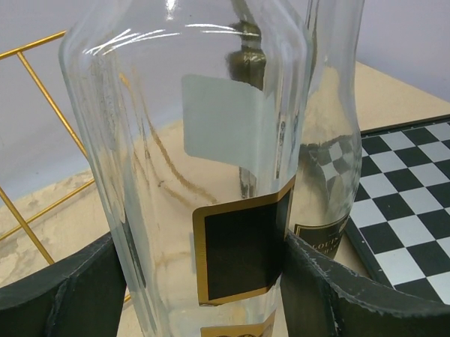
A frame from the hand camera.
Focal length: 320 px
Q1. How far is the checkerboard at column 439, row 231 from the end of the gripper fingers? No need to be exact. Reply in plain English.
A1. Straight-line range from the fingertips to the checkerboard at column 439, row 231: 32 centimetres.

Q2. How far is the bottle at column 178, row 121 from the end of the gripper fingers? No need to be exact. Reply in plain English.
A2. Straight-line range from the fingertips to the bottle at column 178, row 121: 7 centimetres.

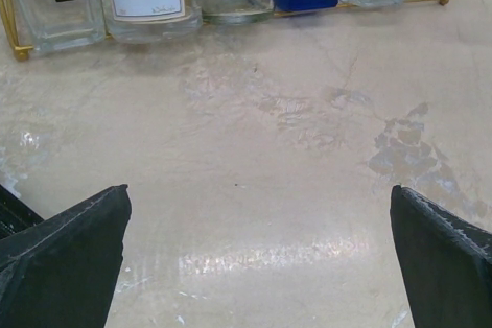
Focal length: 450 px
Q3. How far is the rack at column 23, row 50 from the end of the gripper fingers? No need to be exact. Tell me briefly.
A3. Straight-line range from the fingertips to the rack: 35 centimetres.

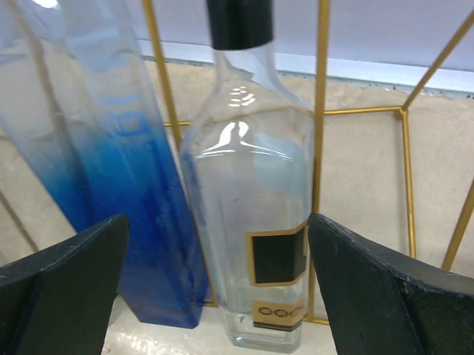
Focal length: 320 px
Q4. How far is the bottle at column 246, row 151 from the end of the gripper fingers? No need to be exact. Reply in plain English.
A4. Straight-line range from the fingertips to the bottle at column 246, row 151: 4 centimetres.

